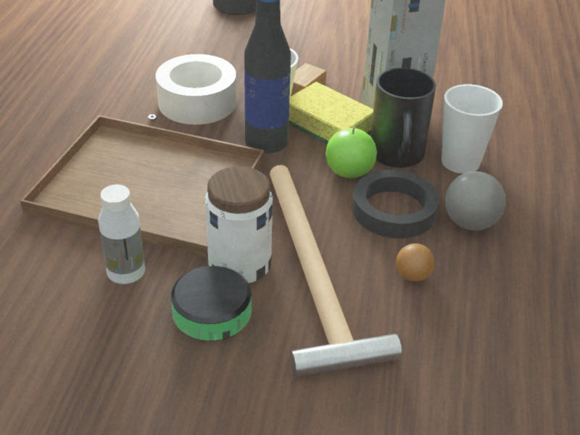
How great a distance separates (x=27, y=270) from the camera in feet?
3.054

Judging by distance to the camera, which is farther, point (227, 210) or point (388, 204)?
point (388, 204)

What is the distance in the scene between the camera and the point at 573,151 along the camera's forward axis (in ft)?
3.740

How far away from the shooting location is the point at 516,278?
944mm

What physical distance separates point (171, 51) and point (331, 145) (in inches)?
15.89

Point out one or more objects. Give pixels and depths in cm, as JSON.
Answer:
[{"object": "hammer", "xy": [325, 299], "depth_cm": 87.6}]

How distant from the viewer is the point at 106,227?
869 millimetres

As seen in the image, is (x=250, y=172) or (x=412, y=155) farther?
(x=412, y=155)

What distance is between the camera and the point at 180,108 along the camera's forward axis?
1.149 meters

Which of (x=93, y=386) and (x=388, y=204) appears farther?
(x=388, y=204)

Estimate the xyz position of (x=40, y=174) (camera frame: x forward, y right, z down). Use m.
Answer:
(1.066, -0.325, -0.056)

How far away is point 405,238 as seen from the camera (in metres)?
0.991

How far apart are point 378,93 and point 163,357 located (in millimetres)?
444

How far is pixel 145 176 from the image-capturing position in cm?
106.4

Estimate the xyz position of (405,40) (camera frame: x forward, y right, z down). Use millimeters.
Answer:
(1076, 152, -233)

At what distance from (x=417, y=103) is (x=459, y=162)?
105 millimetres

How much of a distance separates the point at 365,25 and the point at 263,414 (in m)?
0.819

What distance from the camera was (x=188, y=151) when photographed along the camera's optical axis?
1.108 meters
